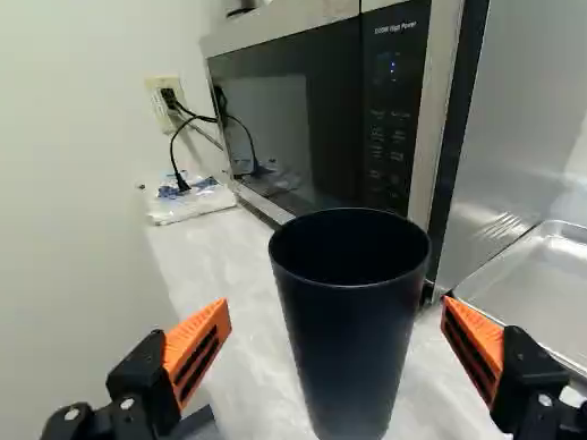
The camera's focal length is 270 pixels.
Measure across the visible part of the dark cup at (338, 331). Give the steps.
Real size: about 7.1 cm
Opposite edges: (291, 343), (415, 313)
Apparent size = sqrt((415 - 291)^2 + (343 - 313)^2) = 128 px
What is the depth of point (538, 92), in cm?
26.0
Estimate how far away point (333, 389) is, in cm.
15.9
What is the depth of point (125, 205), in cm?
64.8
